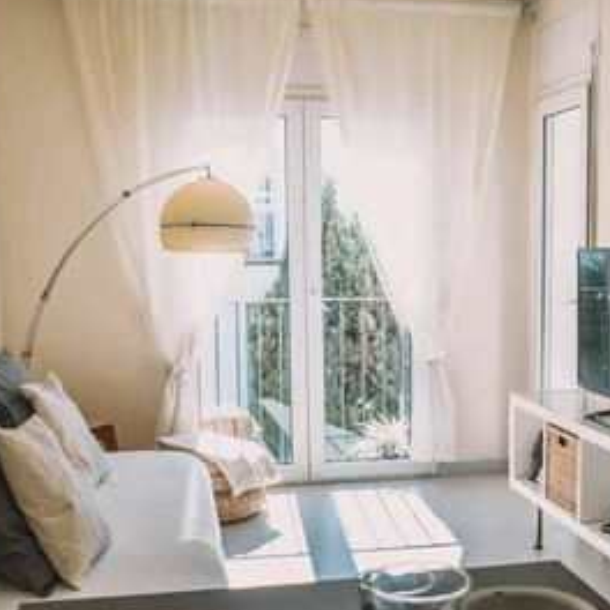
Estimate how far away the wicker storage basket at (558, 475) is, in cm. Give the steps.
Edges: (561, 427), (560, 506)
Physical span: about 31.6 cm
Span in pixels = sqrt((561 - 560)^2 + (506 - 427)^2) = 79 px
Focal length: about 970 px
Depth = focal length * physical span / span in pixels = 970 * 31.6 / 79 = 388.0 cm
